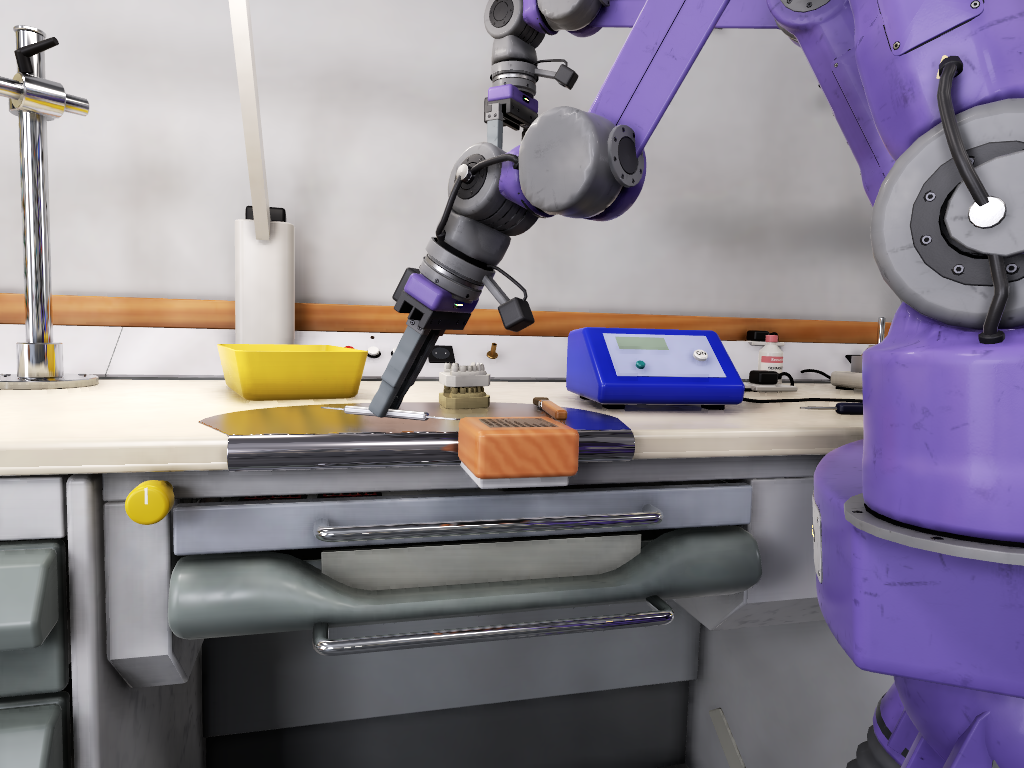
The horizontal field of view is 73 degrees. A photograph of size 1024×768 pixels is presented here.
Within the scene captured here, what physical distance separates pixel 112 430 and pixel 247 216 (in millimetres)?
687

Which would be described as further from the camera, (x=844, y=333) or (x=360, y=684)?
(x=844, y=333)

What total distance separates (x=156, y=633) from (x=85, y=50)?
3.549ft

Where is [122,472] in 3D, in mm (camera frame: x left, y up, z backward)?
(339, -77, -597)

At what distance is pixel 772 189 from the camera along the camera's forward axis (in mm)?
1577

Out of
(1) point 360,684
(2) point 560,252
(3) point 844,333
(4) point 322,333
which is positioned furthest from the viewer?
(3) point 844,333

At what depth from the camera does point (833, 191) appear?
161.9 centimetres

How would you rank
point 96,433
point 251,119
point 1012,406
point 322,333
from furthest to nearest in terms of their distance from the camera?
point 322,333 → point 251,119 → point 96,433 → point 1012,406

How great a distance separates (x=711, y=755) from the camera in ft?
4.253

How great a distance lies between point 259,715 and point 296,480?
690mm

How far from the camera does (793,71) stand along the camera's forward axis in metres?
1.564

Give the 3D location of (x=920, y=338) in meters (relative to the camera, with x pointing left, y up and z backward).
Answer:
(-0.219, 0.024, -0.368)

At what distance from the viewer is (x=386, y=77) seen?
4.395ft

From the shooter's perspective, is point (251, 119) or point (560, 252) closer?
point (251, 119)

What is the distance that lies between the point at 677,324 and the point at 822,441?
78.2 centimetres

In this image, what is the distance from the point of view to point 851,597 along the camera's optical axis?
424 mm

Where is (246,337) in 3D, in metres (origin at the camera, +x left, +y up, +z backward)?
(0.464, 0.081, -1.198)

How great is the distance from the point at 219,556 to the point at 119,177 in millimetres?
908

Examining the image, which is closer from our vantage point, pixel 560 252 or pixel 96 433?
pixel 96 433

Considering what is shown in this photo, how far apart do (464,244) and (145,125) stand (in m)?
0.942

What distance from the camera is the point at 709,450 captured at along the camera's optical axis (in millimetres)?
734

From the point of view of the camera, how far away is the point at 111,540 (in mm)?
620

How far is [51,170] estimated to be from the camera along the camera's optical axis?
1.210 metres
